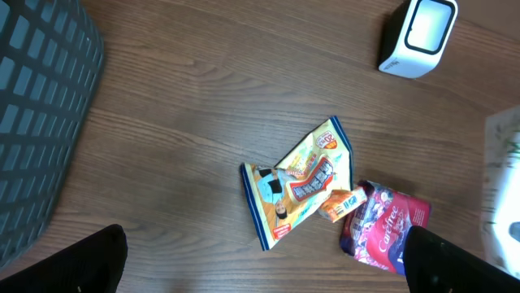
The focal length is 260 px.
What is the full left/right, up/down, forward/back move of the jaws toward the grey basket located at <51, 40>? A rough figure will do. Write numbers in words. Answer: twenty-two centimetres to the left, five centimetres up, twenty-two centimetres forward
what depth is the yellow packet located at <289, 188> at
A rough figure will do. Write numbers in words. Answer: forty-two centimetres
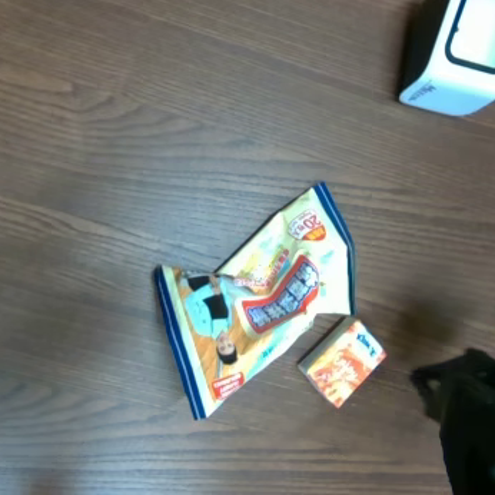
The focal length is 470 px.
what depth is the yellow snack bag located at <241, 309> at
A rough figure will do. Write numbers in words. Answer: forty-two centimetres
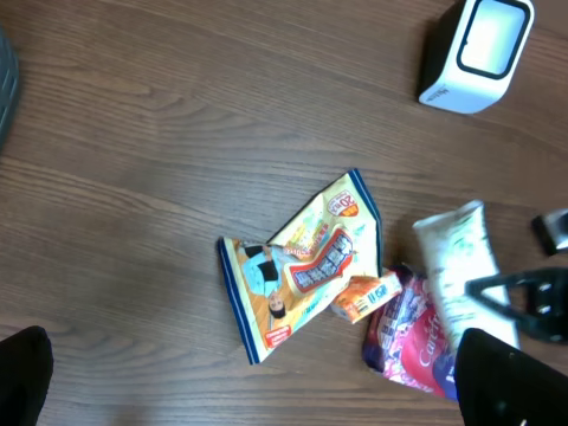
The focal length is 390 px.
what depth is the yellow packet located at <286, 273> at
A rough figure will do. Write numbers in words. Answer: forty-two centimetres
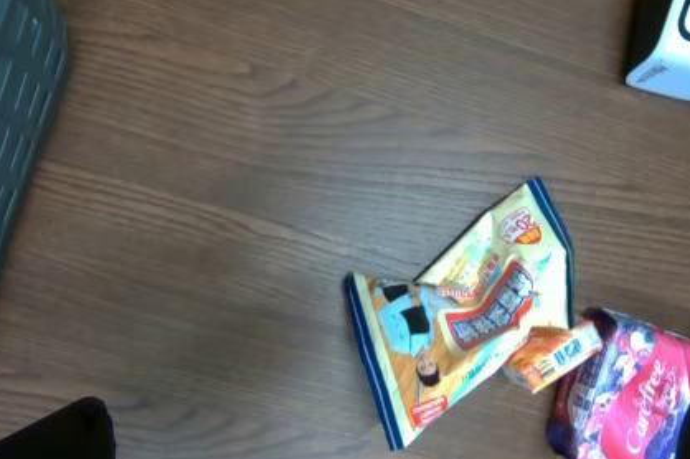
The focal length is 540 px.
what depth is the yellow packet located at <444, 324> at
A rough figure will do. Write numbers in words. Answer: forty-two centimetres
